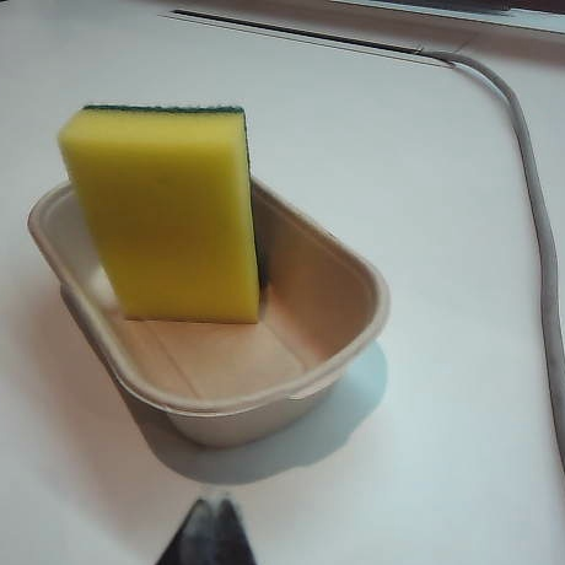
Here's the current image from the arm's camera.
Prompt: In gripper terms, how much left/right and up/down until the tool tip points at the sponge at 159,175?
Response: Left: 3.5 cm; up: 0.6 cm.

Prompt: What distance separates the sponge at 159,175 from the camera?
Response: 22.0 cm.

